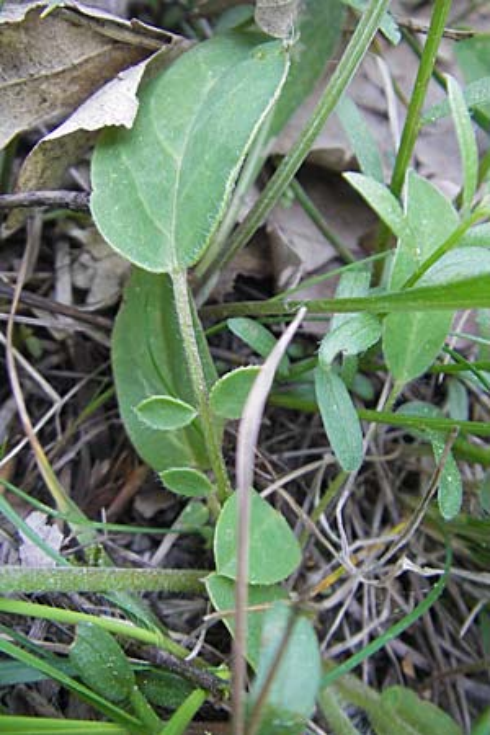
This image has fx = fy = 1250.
**Question:** What's the camera depth reading for the thin dry stick at column 22, row 405? Roughly is fine.
**Answer:** 10 inches

**Question:** What's the camera depth reading for the green stem at column 200, row 383? Roughly is fine.
**Answer:** 10 inches

**Question:** What's the camera depth reading for the green leaf at column 183, row 151? Roughly is fine.
**Answer:** 10 inches

**Question:** What's the camera depth reading for the twig at column 185, row 670? Roughly is fine.
**Answer:** 9 inches

**Question:** What's the camera depth reading for the spot at column 139, row 139? Roughly is fine.
**Answer:** 10 inches

**Question:** What's the camera depth reading for the spot at column 198, row 600? Roughly is fine.
**Answer:** 10 inches

